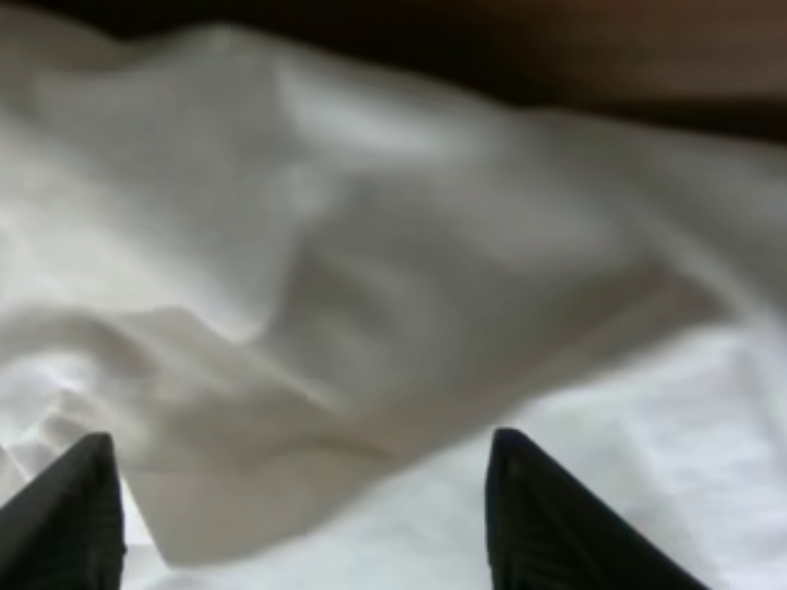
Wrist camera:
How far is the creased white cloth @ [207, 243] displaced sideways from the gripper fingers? Left by 0.6 inches
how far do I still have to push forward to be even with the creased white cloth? 1.6 inches
